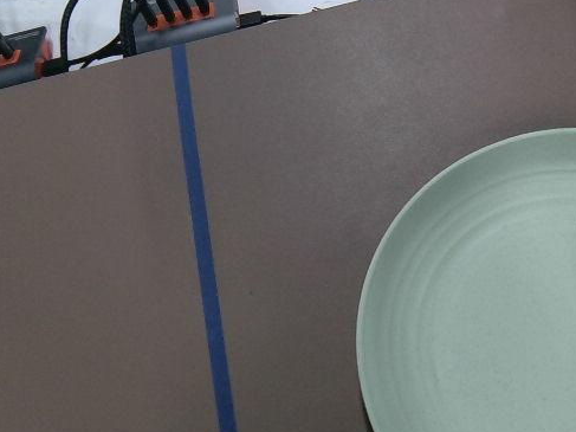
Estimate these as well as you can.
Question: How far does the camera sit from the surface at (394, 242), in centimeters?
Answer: 28.8cm

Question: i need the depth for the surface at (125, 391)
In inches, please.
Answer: 12.7in

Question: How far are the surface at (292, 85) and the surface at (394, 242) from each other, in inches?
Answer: 5.0in

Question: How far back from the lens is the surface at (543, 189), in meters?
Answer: 0.297m

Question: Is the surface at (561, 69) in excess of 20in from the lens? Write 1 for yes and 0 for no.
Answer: 0

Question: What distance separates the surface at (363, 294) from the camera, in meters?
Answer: 0.281m

